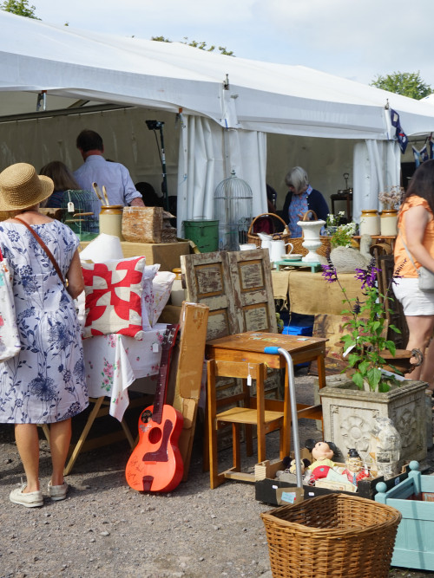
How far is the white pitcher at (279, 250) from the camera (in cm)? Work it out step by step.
Endpoints: (261, 247), (293, 247)
Real size ≈ 31.1 cm
Apparent size = 293 - 261 = 32 px
Focal length ≈ 790 px
Distance from the camera = focal length * real size / apparent size = 790 * 31.1 / 32 = 767.8 cm
